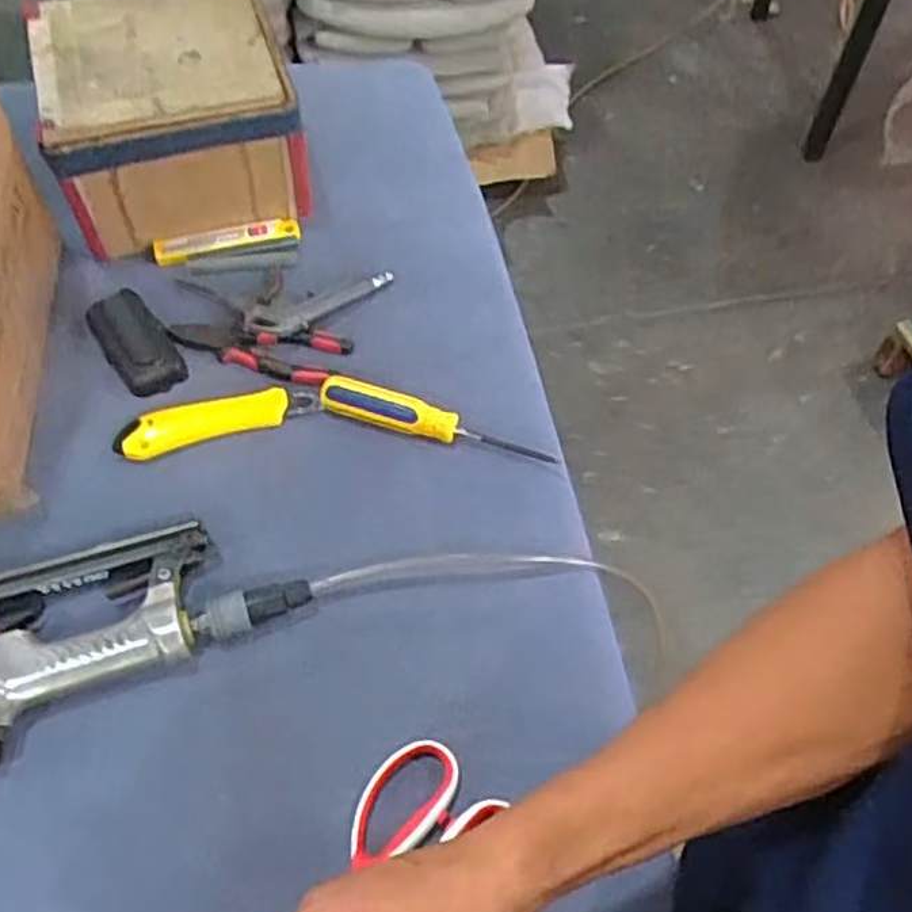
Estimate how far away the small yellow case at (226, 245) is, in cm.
81.3
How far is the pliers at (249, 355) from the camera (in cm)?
74.5
